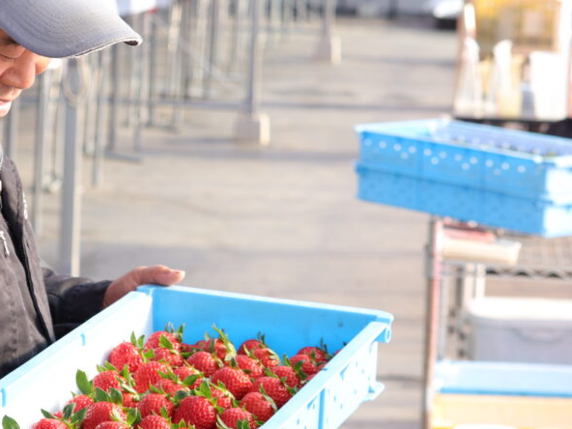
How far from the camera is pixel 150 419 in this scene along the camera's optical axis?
1.57 meters

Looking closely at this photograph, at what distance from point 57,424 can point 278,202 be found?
5.63 meters

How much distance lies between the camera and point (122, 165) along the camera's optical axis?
767 centimetres

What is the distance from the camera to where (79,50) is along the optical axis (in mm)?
1319

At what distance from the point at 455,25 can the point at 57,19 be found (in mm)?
13718

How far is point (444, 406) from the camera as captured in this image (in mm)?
3188

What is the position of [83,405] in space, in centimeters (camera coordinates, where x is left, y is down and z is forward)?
(25, 24, 155)

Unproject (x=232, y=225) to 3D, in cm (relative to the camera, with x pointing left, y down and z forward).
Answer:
(28, 6, 652)

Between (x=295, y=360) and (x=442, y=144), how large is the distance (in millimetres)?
1436

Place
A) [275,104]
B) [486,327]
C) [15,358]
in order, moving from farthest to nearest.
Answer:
[275,104] → [486,327] → [15,358]

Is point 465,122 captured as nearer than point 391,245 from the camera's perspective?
Yes

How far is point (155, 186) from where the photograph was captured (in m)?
7.20

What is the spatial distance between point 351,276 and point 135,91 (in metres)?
3.09

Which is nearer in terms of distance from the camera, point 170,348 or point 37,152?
point 170,348

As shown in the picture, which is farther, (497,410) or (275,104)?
(275,104)

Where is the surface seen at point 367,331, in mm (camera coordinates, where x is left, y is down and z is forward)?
(-111, 161, 1712)

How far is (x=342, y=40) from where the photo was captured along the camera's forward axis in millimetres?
13645

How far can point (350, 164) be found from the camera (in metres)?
8.00

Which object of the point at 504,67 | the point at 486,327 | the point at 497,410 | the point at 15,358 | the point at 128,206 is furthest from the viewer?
the point at 128,206

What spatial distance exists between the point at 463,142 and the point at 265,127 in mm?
5253

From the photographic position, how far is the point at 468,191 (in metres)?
3.09

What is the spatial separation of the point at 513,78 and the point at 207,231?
5.59 ft

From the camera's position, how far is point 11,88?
142cm
